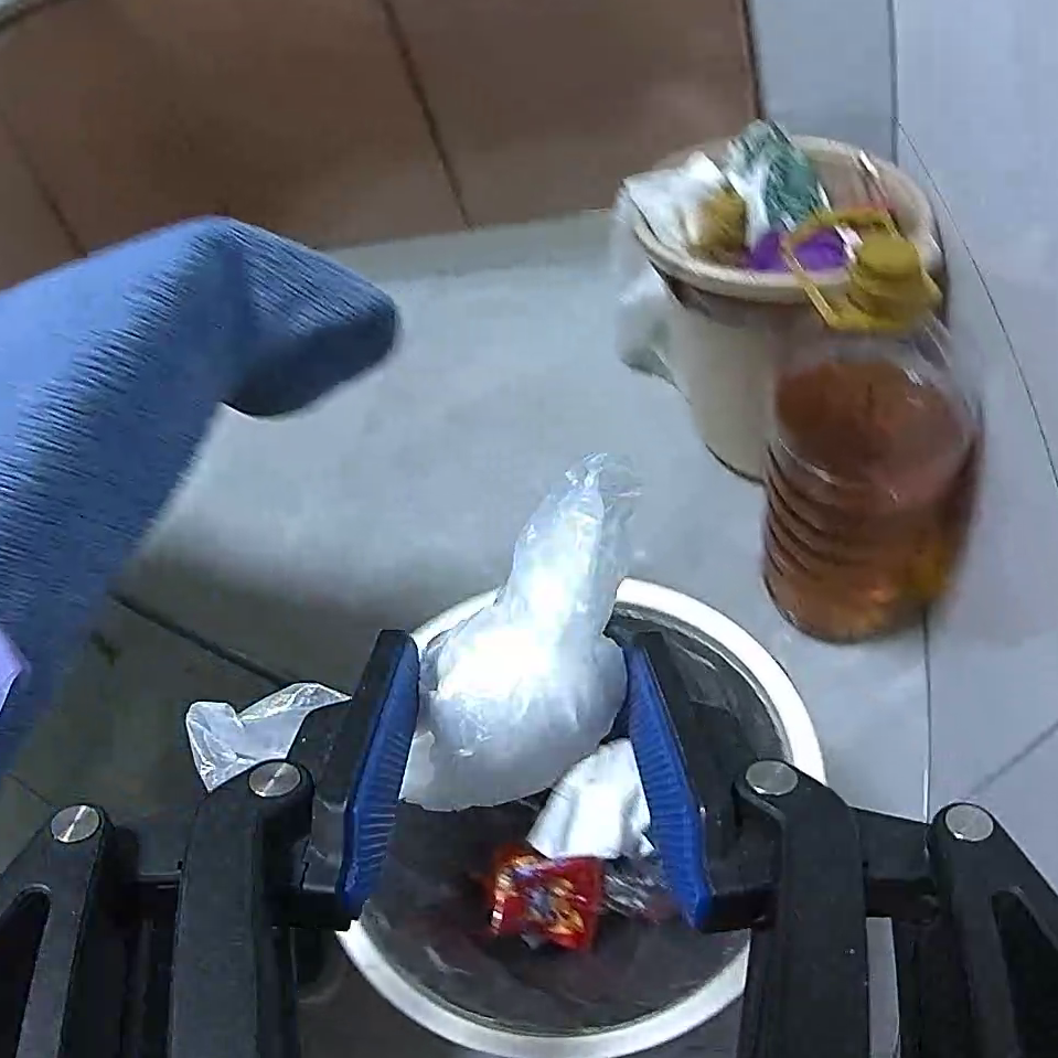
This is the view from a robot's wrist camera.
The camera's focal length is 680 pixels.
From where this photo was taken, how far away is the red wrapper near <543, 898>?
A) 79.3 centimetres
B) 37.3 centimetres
B
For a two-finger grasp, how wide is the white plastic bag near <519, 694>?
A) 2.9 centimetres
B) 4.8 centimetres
A
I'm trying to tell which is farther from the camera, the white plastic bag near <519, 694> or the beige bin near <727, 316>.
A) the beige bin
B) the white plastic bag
A
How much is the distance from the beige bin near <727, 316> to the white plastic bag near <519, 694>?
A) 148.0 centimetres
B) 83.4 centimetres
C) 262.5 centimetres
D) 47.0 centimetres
D
